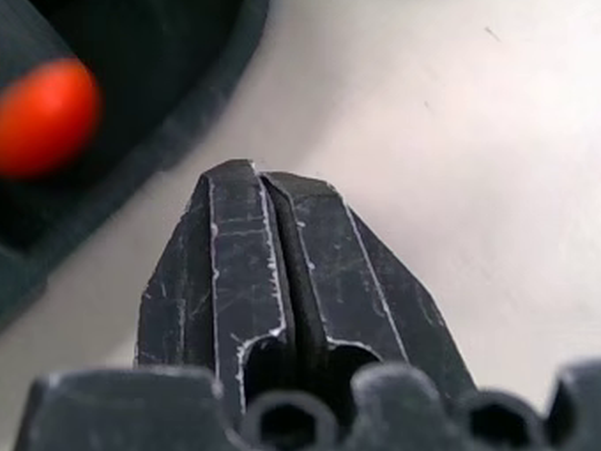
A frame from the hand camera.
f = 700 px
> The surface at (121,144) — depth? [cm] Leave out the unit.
11.8
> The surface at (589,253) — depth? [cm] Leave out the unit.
13.8
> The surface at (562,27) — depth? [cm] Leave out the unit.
14.5
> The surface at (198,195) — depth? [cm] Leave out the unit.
9.2
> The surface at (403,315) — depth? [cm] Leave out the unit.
6.9
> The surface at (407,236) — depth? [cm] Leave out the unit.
13.1
